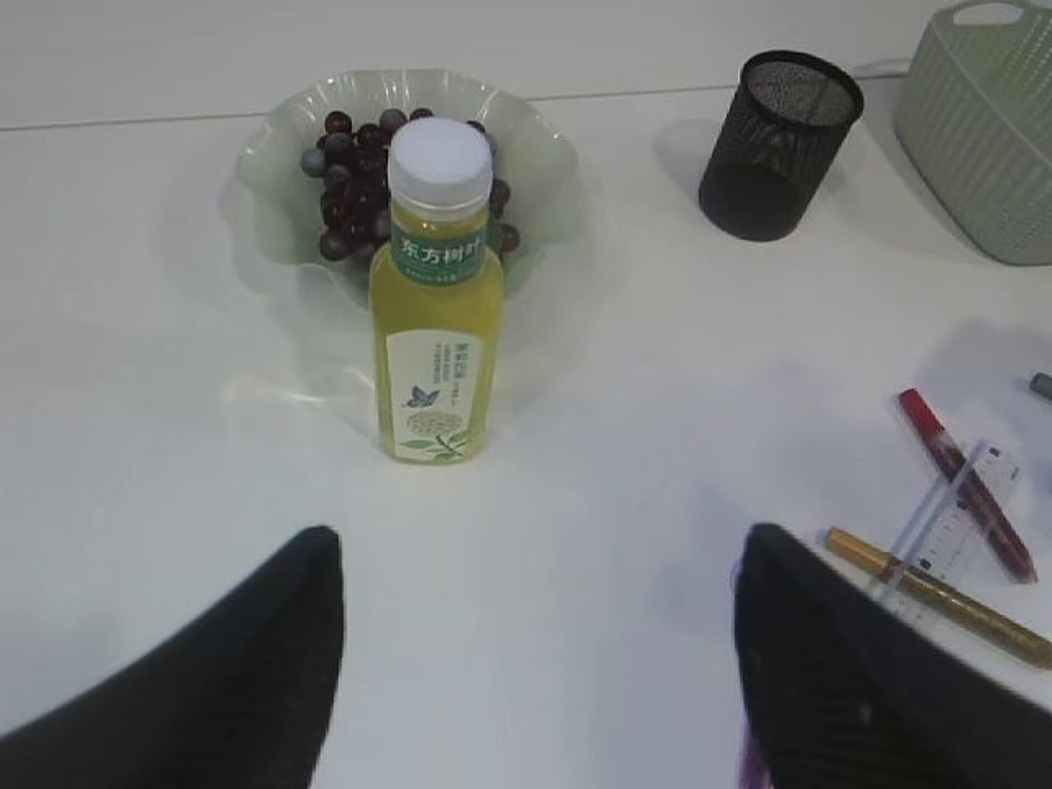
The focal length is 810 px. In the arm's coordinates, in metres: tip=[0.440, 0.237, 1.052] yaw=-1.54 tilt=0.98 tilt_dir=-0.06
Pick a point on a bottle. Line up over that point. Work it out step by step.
Bottle: pixel (436, 311)
Where the gripper would land: below the picture
Gap right in the picture: about -0.022 m
Gap up in the picture: about 0.177 m
Picture right, in the arm's axes = (cos(yaw), sin(yaw)) = (cos(-1.54), sin(-1.54)) = (0.031, -1.000)
Picture up, in the arm's axes = (-sin(yaw), cos(yaw)) = (1.000, 0.031)
Move = gap right * picture right + gap up * picture up = -0.022 * (0.031, -1.000) + 0.177 * (1.000, 0.031) = (0.176, 0.027) m
Goal = tip + move = (0.440, 0.237) + (0.176, 0.027) = (0.616, 0.264) m
Length of the move = sqrt(0.176^2 + 0.027^2) = 0.178 m
Lined up already (within 0.02 m)? 0.178 >= 0.02, so no
